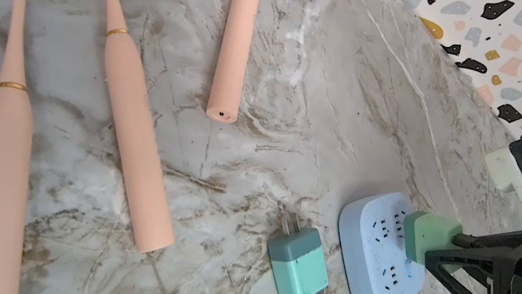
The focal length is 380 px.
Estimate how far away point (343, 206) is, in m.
0.381
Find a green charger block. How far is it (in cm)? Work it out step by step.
Position in the image: (296, 253)
Edge pixels: (273, 271), (325, 260)
Apparent size = √((325 - 273)² + (271 - 260)²) = 53 px
Actual size ≈ 4.4 cm
Distance = focal length · actual size / apparent size = 380 · 4.4 / 53 = 31.5 cm
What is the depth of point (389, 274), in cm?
36.4
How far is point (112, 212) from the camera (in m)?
0.243
